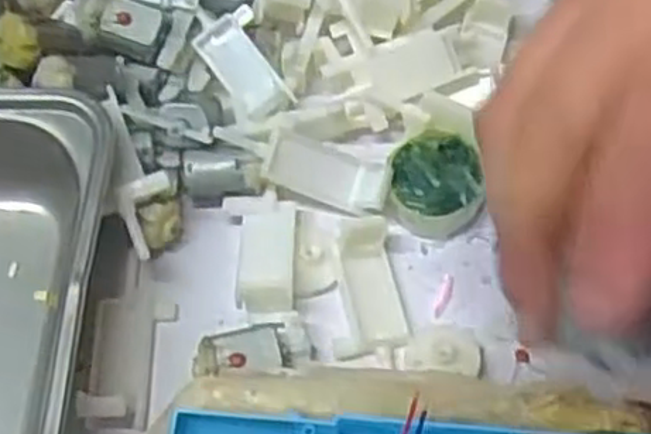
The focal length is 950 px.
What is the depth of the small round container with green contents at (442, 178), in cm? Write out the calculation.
Edges: (434, 129), (434, 240)
Physical size ≈ 3.7 cm
Size in pixels = 240 - 129 = 111 px
Depth = focal length × physical size / size in pixels = 950 × 3.7 / 111 = 31.7 cm
